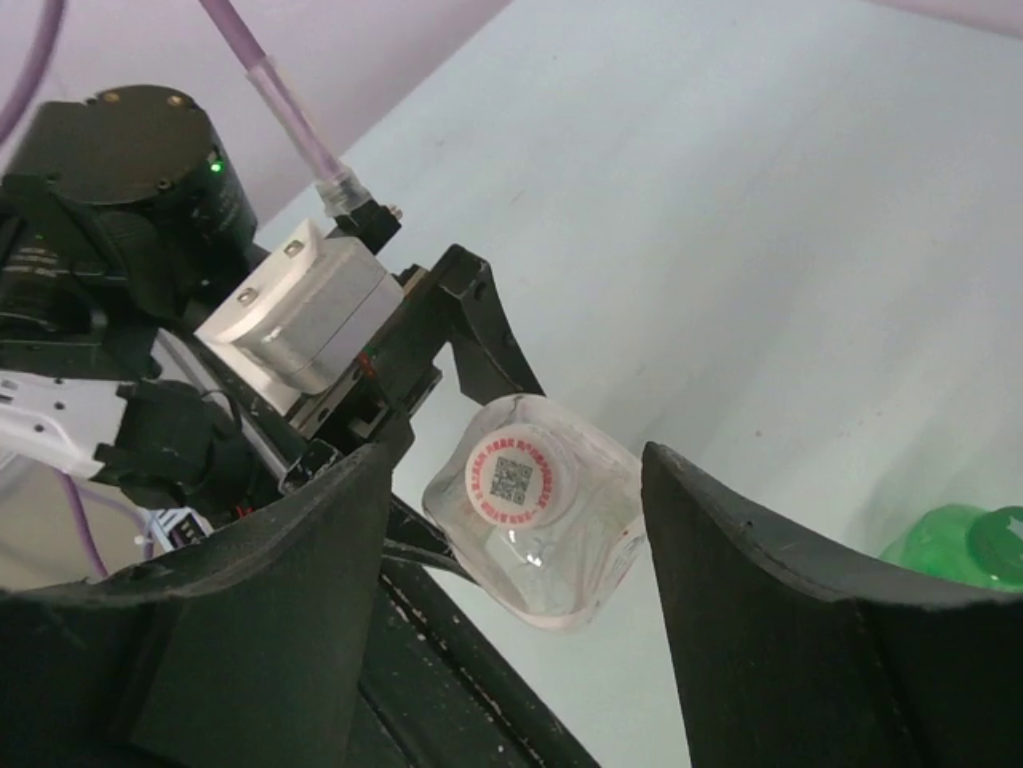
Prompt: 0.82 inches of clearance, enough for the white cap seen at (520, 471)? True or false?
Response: False.

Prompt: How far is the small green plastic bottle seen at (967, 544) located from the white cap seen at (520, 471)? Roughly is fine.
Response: 9 inches.

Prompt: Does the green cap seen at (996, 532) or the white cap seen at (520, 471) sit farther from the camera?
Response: The green cap.

